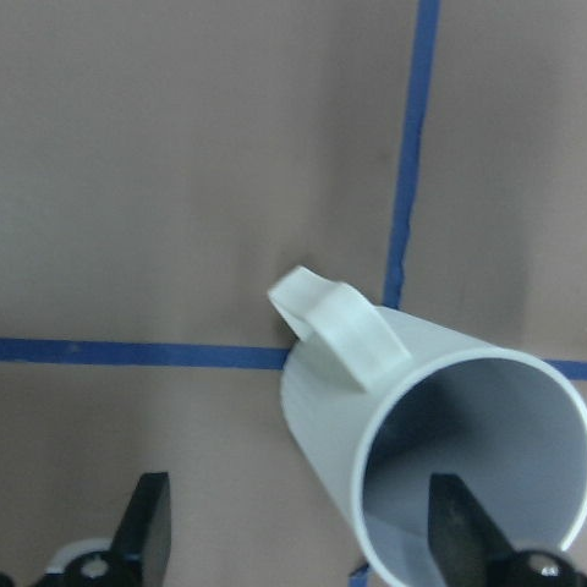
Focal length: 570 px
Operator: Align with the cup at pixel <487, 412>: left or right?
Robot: Easy: right.
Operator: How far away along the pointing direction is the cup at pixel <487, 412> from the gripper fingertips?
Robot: 65 millimetres more.
